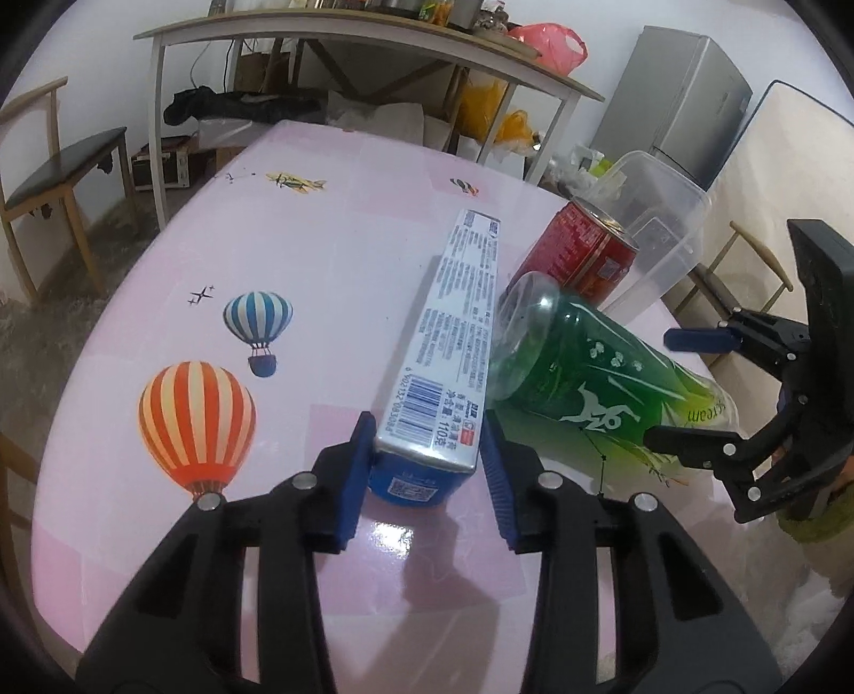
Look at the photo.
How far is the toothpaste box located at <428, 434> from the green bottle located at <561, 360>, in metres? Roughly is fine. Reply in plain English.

Straight-line distance, the toothpaste box located at <428, 434> to the green bottle located at <561, 360>: 0.07 metres.

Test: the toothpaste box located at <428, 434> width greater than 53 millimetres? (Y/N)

N

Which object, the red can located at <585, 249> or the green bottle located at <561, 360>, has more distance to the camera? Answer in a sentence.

Measured from the camera, the farther of the red can located at <585, 249> and the green bottle located at <561, 360> is the red can.

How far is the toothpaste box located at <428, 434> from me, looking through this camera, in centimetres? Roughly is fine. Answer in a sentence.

The z-distance from the camera to the toothpaste box located at <428, 434> is 11 centimetres.

